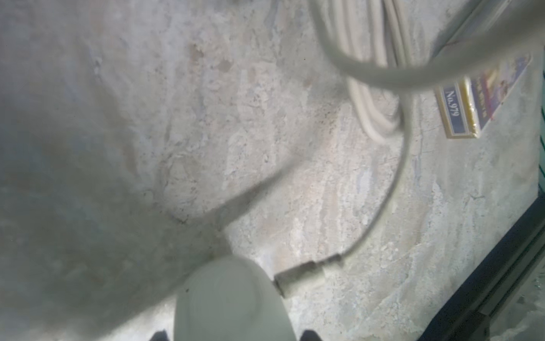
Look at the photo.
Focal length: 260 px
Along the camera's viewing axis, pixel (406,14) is 177 mm out.
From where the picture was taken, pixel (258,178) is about 128 mm away.
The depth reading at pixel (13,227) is 74 mm.
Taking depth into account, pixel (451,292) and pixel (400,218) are 120 mm apart.
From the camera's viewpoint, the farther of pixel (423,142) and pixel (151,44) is pixel (423,142).
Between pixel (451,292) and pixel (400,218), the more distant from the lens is pixel (451,292).
